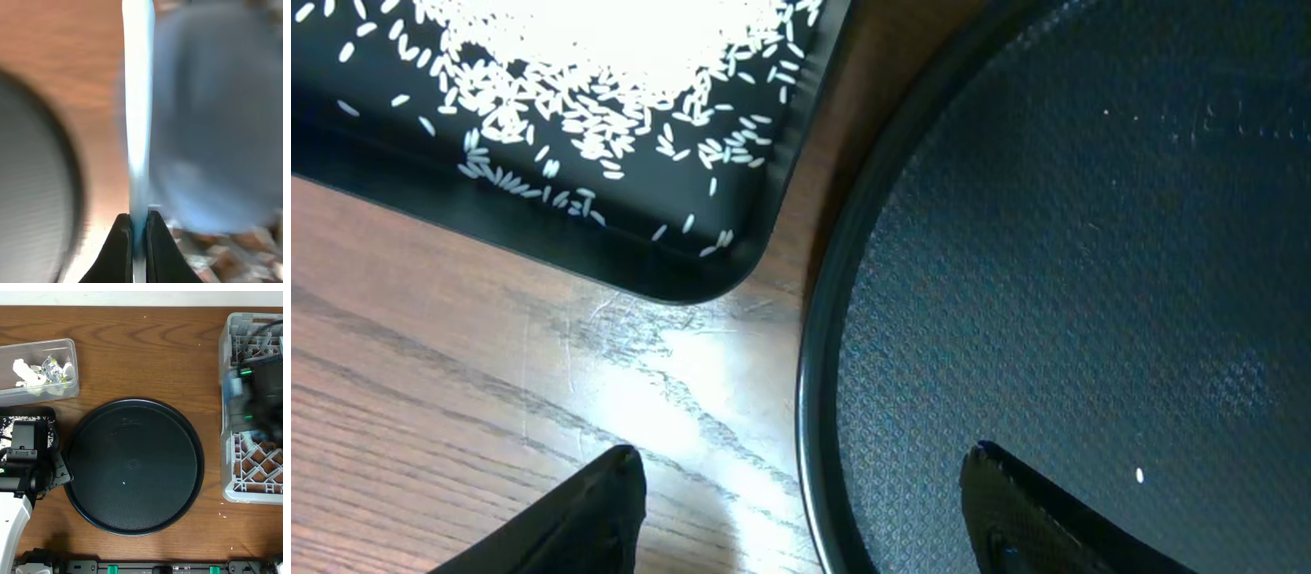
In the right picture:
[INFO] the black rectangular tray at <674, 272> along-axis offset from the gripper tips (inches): 3.6
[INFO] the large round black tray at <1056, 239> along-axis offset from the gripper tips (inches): 4.4
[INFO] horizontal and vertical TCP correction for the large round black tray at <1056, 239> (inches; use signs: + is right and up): [+3.8, +0.1]
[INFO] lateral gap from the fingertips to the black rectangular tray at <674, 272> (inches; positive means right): -1.7
